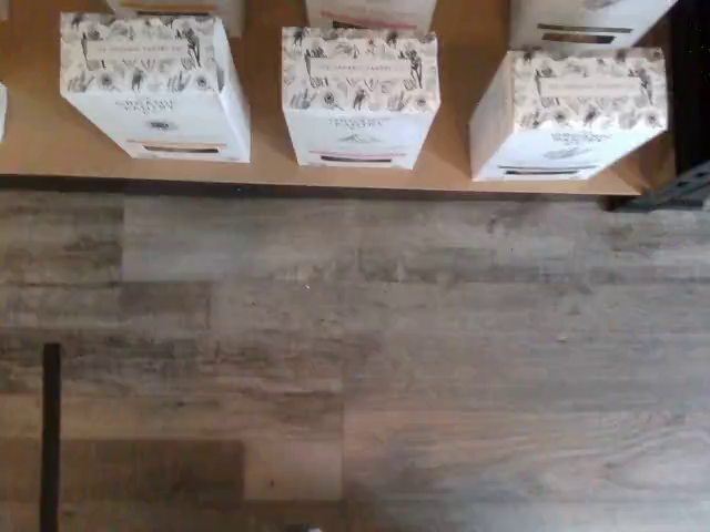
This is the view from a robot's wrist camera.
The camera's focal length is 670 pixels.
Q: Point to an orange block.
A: orange block not found
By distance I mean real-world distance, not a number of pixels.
Q: Calculate the distance from point (28,337) to point (648,304). A rough figure will do. Spell it out.
A: sixty-nine centimetres
Q: Point to a white box.
A: (571,110)
